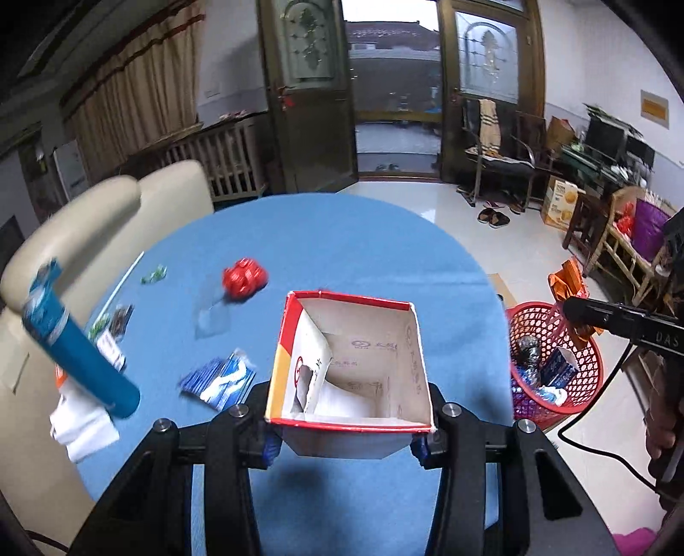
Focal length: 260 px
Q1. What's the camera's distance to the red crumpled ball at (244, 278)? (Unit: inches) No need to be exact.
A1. 16

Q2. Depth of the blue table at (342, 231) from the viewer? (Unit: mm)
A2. 556

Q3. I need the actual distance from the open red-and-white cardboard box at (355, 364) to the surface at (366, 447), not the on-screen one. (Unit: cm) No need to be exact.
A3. 4

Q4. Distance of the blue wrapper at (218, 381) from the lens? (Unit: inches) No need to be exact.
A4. 11

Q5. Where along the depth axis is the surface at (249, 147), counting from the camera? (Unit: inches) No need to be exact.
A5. 69

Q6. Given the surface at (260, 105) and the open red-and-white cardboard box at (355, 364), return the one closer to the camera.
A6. open red-and-white cardboard box at (355, 364)

